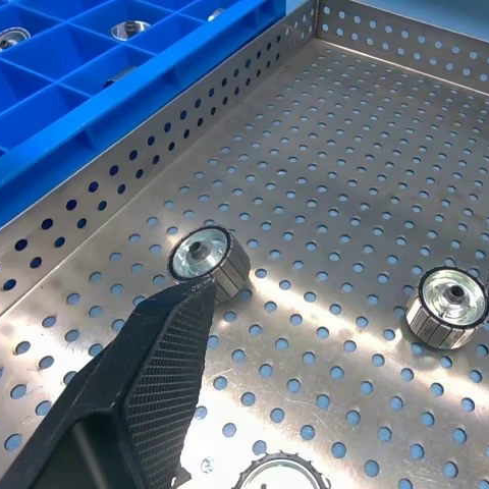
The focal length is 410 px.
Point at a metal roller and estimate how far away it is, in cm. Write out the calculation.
Position in the image: (448, 306)
Opposite edges: (429, 344), (466, 274)
Size in pixels = sqrt((466 - 429)**2 + (344 - 274)**2) = 79 px
Real size ~ 4.2 cm
Distance from the camera = focal length * real size / size in pixels = 410 * 4.2 / 79 = 21.8 cm
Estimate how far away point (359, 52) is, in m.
0.400
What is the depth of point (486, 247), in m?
0.266
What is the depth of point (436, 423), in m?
0.194
